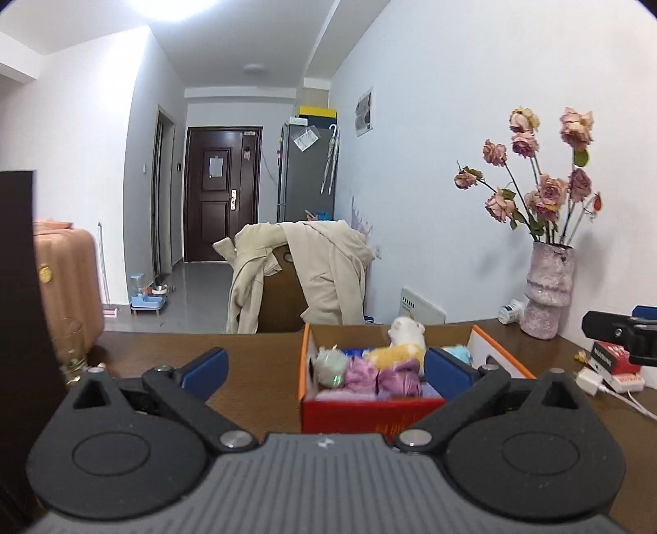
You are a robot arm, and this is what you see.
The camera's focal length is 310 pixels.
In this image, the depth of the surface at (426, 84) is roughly 1.28 meters.
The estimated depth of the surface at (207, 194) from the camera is 4.31 meters.
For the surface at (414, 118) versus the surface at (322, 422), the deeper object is the surface at (414, 118).
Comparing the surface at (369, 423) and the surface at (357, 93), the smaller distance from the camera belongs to the surface at (369, 423).
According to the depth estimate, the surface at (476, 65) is 0.90 meters from the camera.
